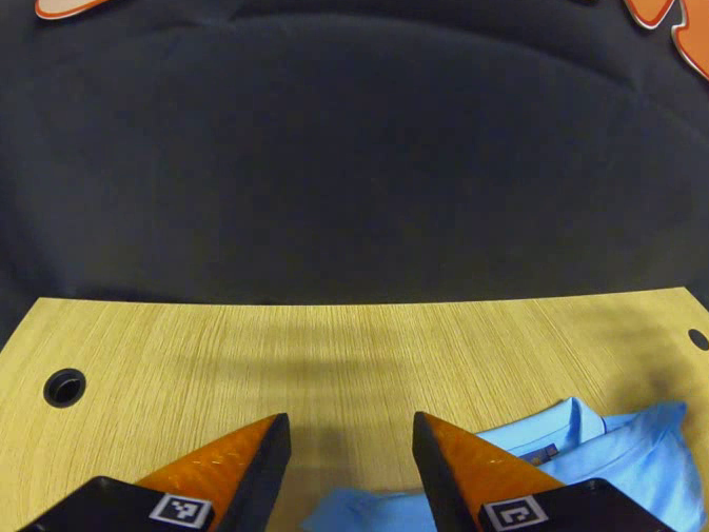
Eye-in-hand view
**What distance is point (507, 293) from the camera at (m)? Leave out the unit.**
0.390

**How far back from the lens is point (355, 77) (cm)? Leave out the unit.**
20.5

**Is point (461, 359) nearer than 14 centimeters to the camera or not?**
No.

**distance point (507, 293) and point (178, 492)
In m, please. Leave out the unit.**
0.406

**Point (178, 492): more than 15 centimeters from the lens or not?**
No.

